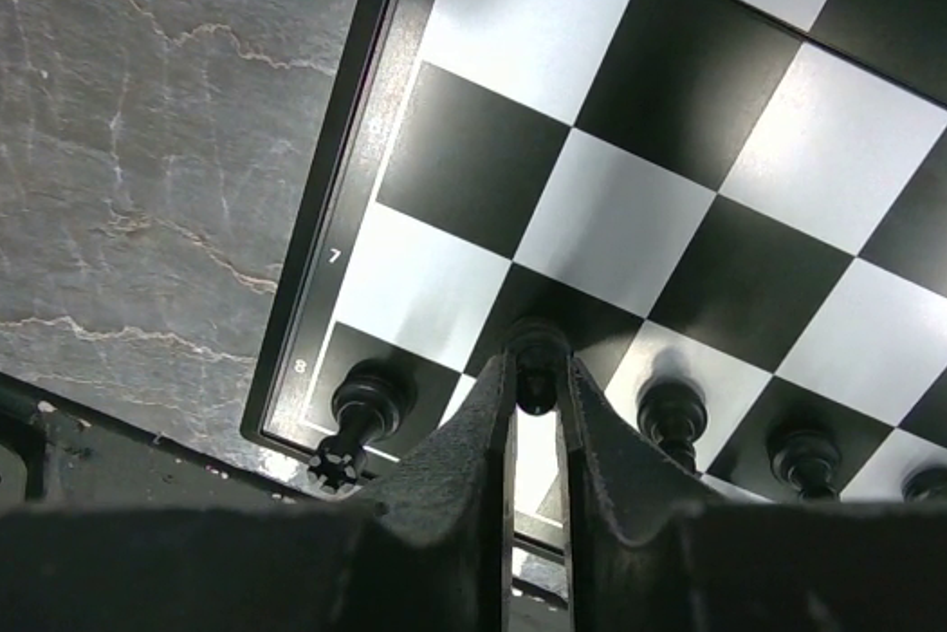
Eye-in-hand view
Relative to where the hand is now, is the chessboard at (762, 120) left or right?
right

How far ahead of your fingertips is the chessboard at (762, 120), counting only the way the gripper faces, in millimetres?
27

